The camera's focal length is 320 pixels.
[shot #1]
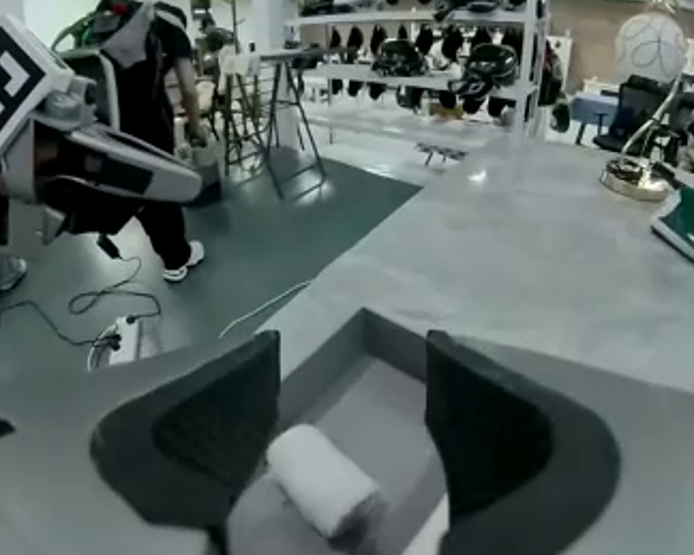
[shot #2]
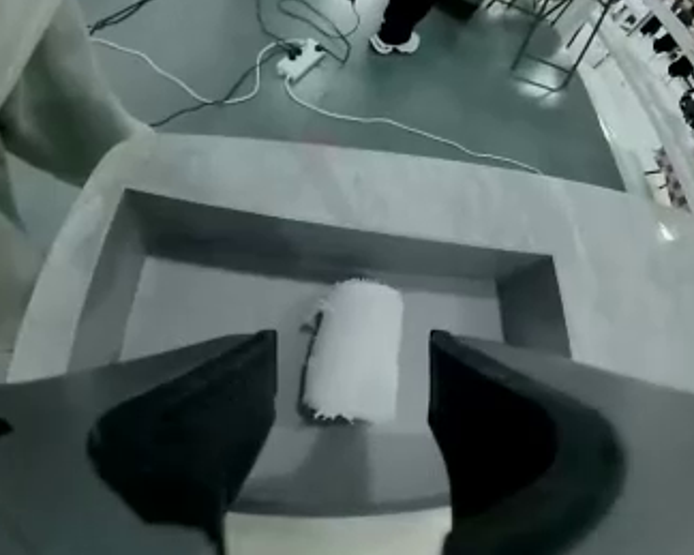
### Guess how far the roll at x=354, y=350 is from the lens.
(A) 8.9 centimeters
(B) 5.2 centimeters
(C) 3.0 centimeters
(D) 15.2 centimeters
(D) 15.2 centimeters

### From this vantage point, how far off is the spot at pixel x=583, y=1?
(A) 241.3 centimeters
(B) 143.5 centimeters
(B) 143.5 centimeters

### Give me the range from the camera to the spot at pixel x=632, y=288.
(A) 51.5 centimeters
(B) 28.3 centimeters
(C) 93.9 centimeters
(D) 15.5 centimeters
(B) 28.3 centimeters

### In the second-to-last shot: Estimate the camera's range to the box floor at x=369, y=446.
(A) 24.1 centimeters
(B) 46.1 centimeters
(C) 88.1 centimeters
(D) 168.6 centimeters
(A) 24.1 centimeters

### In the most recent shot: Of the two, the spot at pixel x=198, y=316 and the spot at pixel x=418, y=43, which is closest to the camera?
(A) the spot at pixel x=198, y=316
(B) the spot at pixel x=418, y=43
(A) the spot at pixel x=198, y=316

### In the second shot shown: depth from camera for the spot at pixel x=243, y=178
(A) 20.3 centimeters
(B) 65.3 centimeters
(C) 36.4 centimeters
(A) 20.3 centimeters

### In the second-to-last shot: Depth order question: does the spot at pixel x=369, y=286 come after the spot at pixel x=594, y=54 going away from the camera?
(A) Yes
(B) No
(B) No

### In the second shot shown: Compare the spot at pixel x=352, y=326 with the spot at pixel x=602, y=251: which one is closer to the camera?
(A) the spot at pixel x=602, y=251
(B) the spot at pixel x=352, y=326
(B) the spot at pixel x=352, y=326

